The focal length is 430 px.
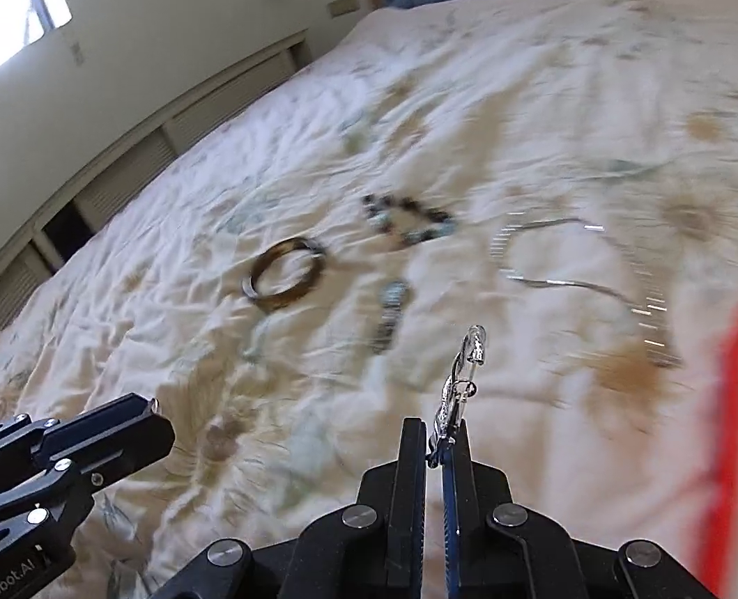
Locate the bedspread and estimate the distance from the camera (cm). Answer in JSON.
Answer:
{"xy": [562, 90], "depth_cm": 49.0}

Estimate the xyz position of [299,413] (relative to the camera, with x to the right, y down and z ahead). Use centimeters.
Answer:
(-4.6, 7.3, 27.1)

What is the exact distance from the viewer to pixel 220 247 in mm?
437

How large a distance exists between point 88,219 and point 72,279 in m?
0.787

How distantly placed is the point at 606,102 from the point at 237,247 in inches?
18.47

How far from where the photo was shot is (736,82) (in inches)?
16.51

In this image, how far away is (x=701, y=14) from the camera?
2.302 ft

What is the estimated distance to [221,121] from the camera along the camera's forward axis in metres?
1.641

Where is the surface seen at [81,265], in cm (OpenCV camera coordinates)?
(-56.2, -7.3, 69.5)

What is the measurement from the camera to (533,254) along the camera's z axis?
297mm

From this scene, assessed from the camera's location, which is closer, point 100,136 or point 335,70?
point 335,70

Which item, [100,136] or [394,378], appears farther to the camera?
[100,136]

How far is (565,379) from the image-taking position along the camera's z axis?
0.705ft

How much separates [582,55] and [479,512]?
788 mm

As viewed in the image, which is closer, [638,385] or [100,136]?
[638,385]

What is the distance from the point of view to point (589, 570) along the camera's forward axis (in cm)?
6.0

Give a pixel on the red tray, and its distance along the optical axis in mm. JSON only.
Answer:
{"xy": [736, 404], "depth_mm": 134}

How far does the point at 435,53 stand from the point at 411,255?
0.739 metres

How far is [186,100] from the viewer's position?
4.872 ft
